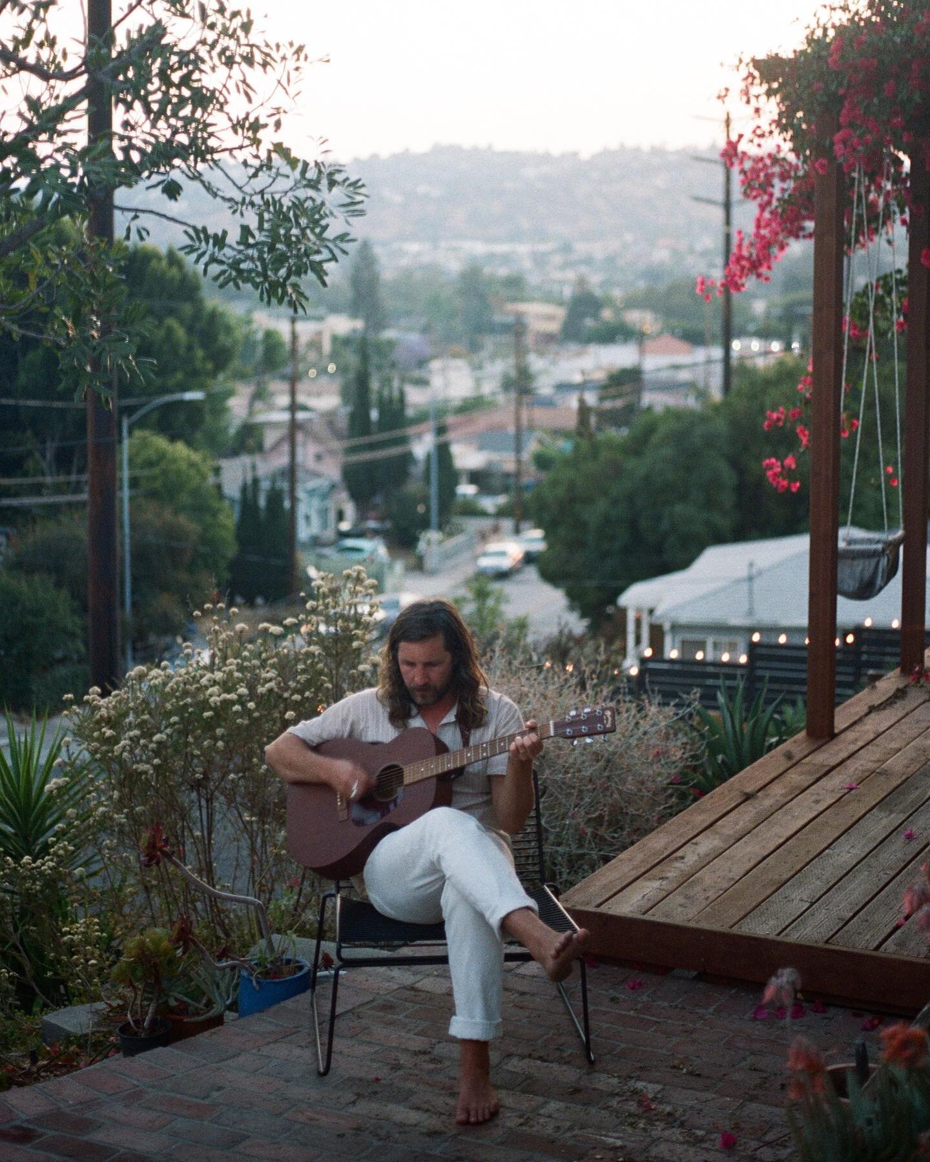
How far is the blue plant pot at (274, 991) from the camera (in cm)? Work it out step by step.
Endpoints: (238, 994), (310, 977)
Physical size ≈ 18.3 cm
Size in pixels = sqrt((310 - 238)^2 + (994 - 977)^2) = 74 px
Focal length ≈ 1410 px
Distance from the camera = focal length * physical size / size in pixels = 1410 * 18.3 / 74 = 348.7 cm
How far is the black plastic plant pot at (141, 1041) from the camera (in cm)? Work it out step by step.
Endpoints: (118, 1039), (171, 1031)
Physical size ≈ 12.8 cm
Size in pixels = sqrt((171 - 118)^2 + (1039 - 1031)^2) = 54 px
Distance from the camera = focal length * physical size / size in pixels = 1410 * 12.8 / 54 = 334.2 cm
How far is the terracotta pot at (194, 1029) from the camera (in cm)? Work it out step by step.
Endpoints: (170, 1028), (224, 1017)
Physical size ≈ 13.6 cm
Size in pixels = sqrt((224 - 170)^2 + (1028 - 1017)^2) = 55 px
Distance from the camera = focal length * physical size / size in pixels = 1410 * 13.6 / 55 = 348.7 cm
